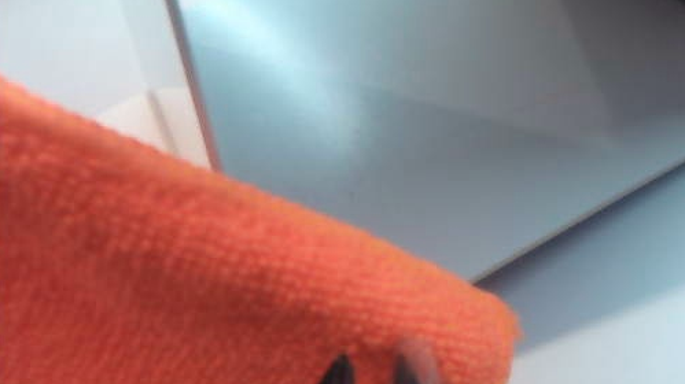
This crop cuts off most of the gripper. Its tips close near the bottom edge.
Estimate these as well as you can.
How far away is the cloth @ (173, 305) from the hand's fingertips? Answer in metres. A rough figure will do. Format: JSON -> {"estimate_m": 0.03}
